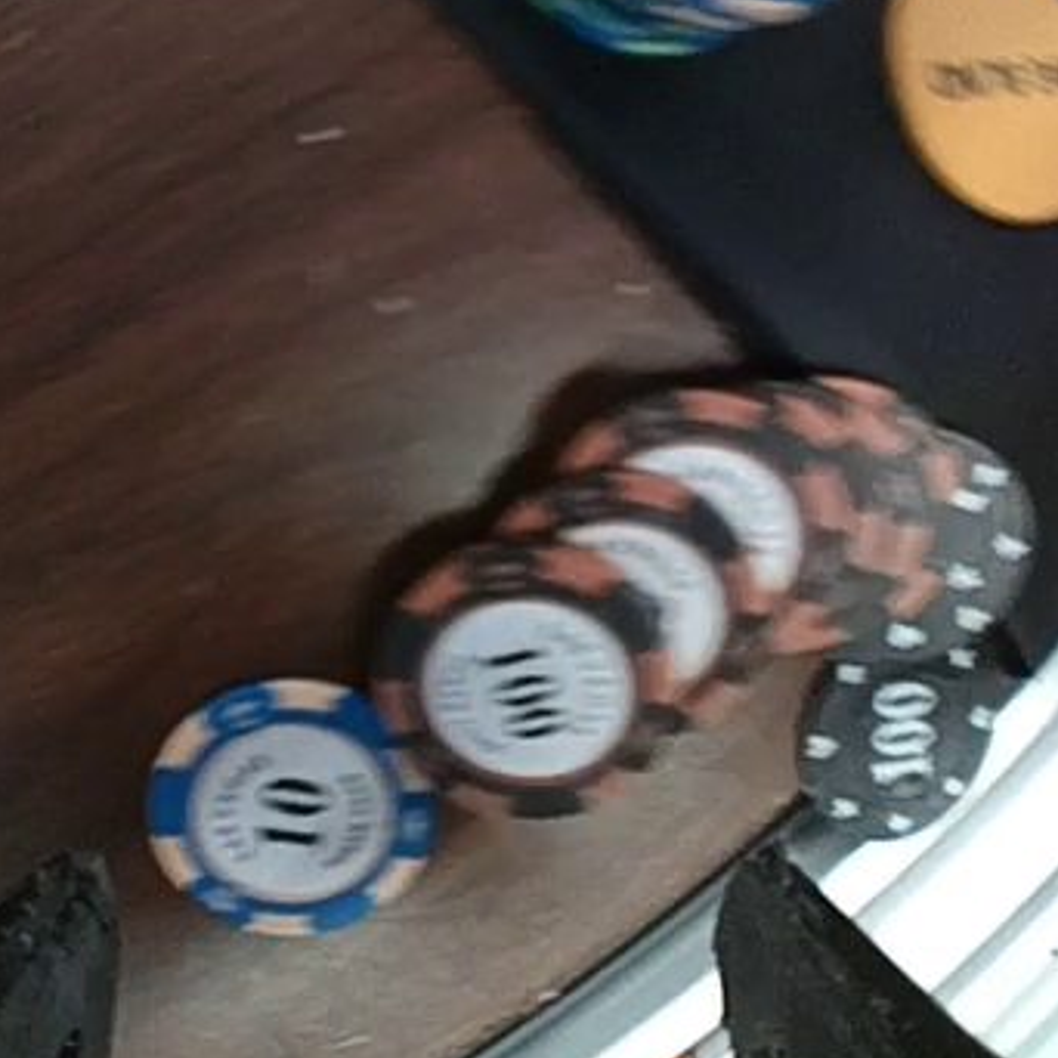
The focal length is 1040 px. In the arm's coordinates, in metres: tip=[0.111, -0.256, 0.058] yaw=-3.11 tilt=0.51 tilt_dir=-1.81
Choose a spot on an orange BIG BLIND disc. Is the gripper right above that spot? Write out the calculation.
Orange BIG BLIND disc: at (985, 44)
Spot straight below the gripper: (372, 775)
Gap right in the picture ≈ 0.103 m
Gap up in the picture ≈ 0.112 m
Picture right, in the arm's axes = (cos(yaw), sin(yaw)) = (cos(-3.11), sin(-3.11)) = (-1.000, -0.032)
Picture up, in the arm's axes = (-sin(yaw), cos(yaw)) = (0.032, -1.000)
Move = gap right × picture right + gap up × picture up = 0.103 × (-1.000, -0.032) + 0.112 × (0.032, -1.000) = (-0.099, -0.115) m
New position = tip + move = (0.111, -0.256) + (-0.099, -0.115) = (0.012, -0.371) m
Distance to move = √((-0.099)² + (-0.115)²) = 0.152 m
Lined up (within 0.02 m)? 0.152 ≥ 0.02, so no
